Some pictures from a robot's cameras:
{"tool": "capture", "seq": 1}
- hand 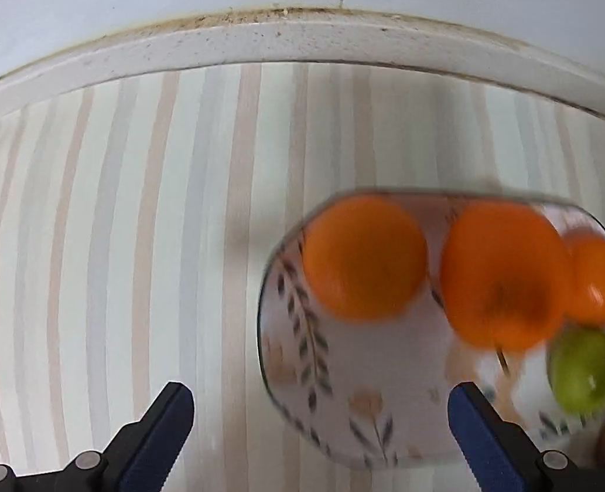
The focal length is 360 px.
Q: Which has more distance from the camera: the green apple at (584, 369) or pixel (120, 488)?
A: green apple at (584, 369)
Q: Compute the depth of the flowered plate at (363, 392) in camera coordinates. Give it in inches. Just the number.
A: 7.8
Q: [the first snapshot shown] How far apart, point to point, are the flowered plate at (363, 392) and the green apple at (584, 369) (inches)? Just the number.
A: 5.5
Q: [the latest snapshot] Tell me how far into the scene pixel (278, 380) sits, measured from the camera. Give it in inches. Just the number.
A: 7.2
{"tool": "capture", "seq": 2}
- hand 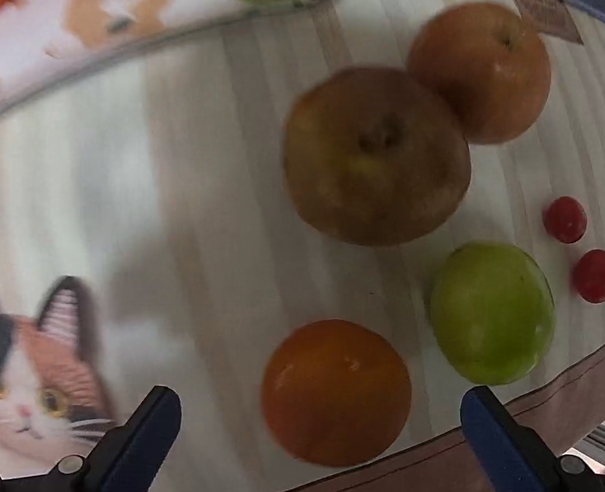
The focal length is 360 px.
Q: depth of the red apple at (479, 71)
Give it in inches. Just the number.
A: 4.3
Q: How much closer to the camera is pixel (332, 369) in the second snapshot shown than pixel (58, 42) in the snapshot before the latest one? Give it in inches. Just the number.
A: 3.7
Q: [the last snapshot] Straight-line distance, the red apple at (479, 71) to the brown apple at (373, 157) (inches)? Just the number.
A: 2.4
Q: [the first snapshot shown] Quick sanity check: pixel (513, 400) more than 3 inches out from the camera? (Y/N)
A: Y.
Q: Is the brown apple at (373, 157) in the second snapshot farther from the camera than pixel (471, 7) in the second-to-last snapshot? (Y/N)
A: N.
